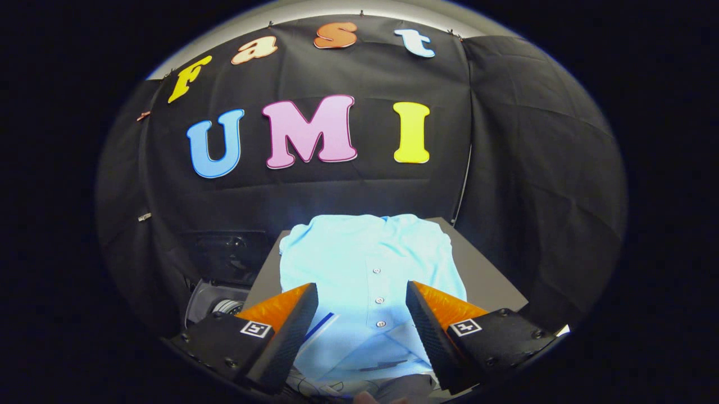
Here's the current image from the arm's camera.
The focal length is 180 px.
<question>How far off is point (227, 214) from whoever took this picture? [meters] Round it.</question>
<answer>about 0.68 m</answer>
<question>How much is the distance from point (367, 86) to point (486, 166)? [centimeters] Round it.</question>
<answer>about 65 cm</answer>
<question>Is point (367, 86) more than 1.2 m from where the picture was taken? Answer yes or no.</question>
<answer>no</answer>
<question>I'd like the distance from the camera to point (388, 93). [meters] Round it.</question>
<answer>about 0.60 m</answer>
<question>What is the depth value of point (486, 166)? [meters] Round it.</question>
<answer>about 0.69 m</answer>
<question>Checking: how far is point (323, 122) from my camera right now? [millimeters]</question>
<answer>about 612 mm</answer>
